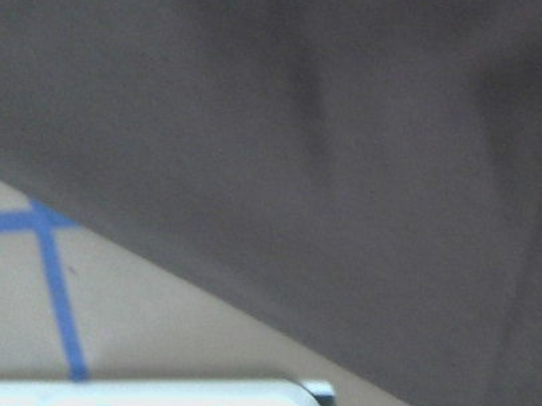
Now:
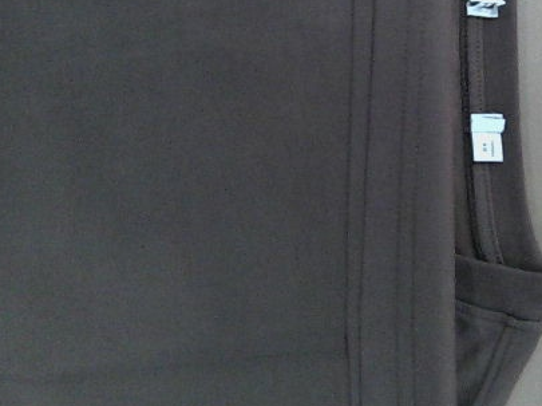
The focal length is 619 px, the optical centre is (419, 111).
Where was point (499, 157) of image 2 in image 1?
out of view
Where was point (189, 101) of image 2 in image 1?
out of view
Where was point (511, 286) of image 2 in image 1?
out of view
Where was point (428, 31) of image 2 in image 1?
out of view
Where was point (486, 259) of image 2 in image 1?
out of view
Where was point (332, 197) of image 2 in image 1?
out of view
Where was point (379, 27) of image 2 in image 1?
out of view
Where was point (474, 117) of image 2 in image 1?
out of view
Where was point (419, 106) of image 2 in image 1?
out of view
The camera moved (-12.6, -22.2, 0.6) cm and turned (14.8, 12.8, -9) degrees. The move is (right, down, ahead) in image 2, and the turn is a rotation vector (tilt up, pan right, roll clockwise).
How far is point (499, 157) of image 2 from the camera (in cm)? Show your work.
Same point in image 1: out of view, so can't triangulate
Depth by eye ~ 24.5 cm
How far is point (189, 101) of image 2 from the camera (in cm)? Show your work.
Same point in image 1: out of view, so can't triangulate
Depth by eye ~ 24.7 cm
